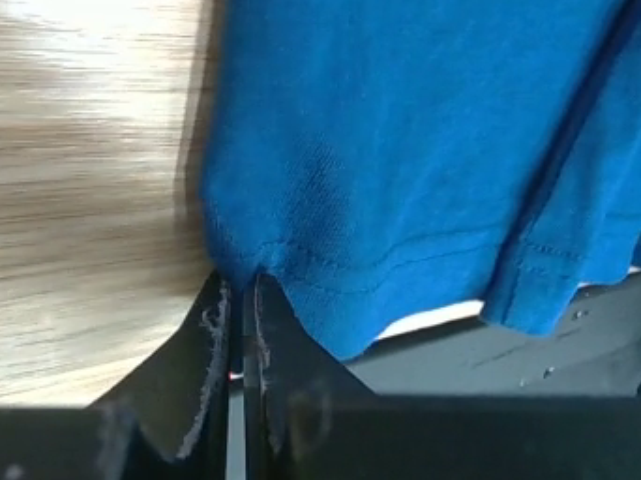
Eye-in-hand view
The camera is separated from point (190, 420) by 78 mm.
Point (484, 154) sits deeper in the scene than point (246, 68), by 60 mm.
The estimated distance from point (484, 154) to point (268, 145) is 69 mm.
